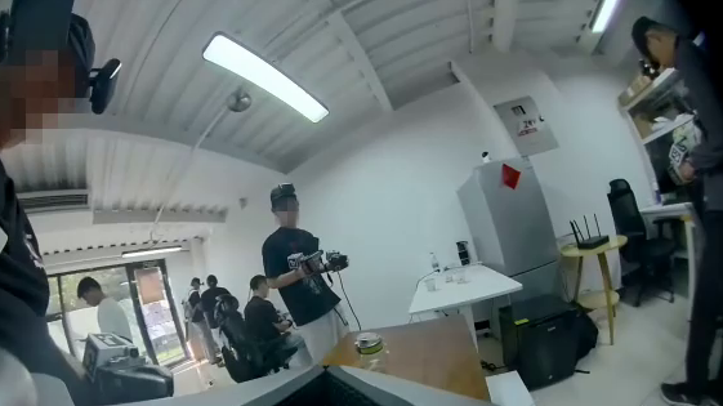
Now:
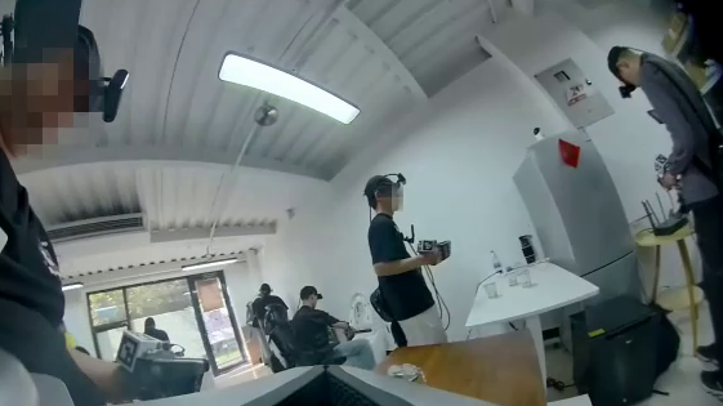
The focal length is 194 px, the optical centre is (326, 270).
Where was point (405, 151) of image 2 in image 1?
[363, 155]
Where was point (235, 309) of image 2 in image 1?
[176, 302]
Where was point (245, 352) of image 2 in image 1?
[188, 348]
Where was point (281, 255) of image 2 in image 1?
[227, 246]
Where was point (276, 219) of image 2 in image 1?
[227, 208]
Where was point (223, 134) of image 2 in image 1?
[188, 113]
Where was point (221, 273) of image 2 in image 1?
[162, 262]
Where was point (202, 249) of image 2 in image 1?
[145, 234]
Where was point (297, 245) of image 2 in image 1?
[247, 236]
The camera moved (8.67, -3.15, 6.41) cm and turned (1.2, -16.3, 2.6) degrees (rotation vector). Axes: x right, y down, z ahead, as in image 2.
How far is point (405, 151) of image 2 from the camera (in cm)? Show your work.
In image 1: (363, 155)
Lens distortion: too large to triangulate
Depth: about 188.5 cm
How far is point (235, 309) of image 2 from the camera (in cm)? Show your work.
In image 1: (176, 302)
Lens distortion: too large to triangulate
Depth: about 463.3 cm
